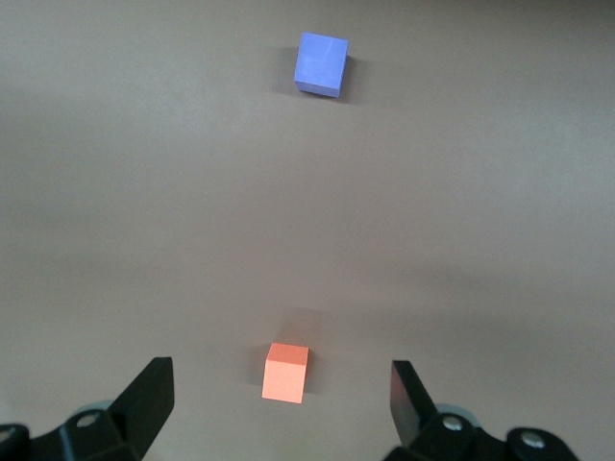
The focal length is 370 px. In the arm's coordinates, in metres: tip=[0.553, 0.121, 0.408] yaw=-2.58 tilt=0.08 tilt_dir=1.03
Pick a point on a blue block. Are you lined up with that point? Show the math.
Blue block: at (321, 58)
Where the gripper would land: (318, 231)
Error right in the image ≈ 0.010 m
Error up in the image ≈ 0.231 m
Image right, in the arm's axes = (cos(yaw), sin(yaw)) = (cos(-2.58), sin(-2.58)) = (-0.846, -0.533)
Image up, in the arm's axes = (-sin(yaw), cos(yaw)) = (0.533, -0.846)
Move = error right × image right + error up × image up = 0.010 × (-0.846, -0.533) + 0.231 × (0.533, -0.846) = (0.115, -0.201) m
Target = tip + move = (0.553, 0.121) + (0.115, -0.201) = (0.668, -0.080) m
Length of the move = √(0.115² + (-0.201)²) = 0.232 m
Lined up (within 0.02 m)? 0.232 ≥ 0.02, so no
